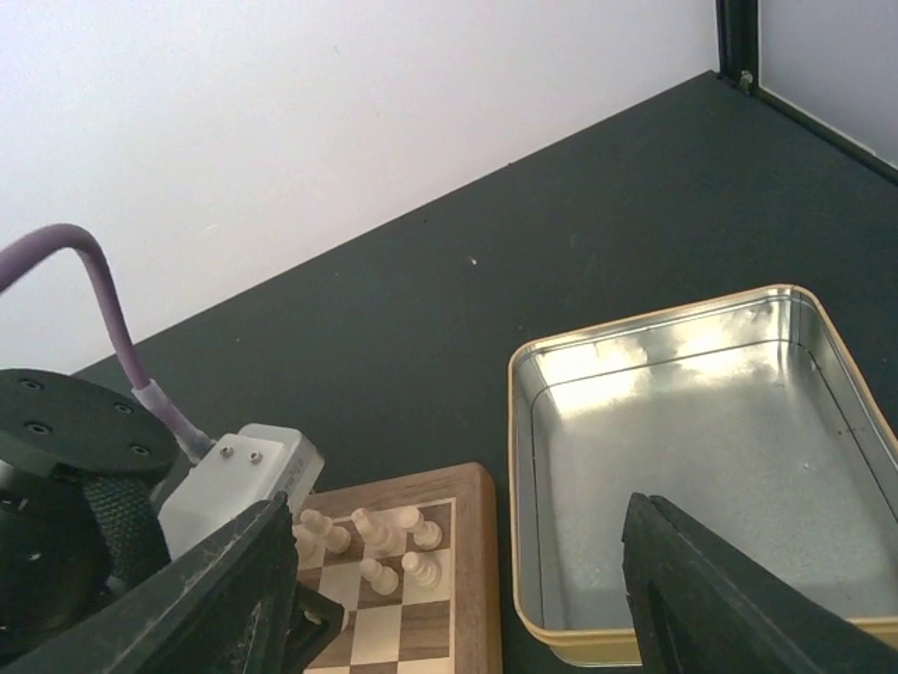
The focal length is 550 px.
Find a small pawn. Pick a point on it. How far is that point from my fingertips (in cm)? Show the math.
Where the fingertips would meet: at (459, 529), depth ≈ 9.6 cm
Small pawn: at (382, 576), depth ≈ 32.2 cm
Ahead = object depth - fingertip depth = 32.2 - 9.6 = 22.6 cm
Right of the fingertips ≈ -3.9 cm
Down from the fingertips ≈ 10.6 cm
Total distance = √(ahead² + right² + down²) = √(22.6² + (-3.9)² + 10.6²) = 25.3 cm
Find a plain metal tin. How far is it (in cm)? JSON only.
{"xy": [727, 406], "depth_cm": 34.5}
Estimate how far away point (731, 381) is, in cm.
35.3
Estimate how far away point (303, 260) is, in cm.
73.2
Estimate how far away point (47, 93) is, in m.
0.551
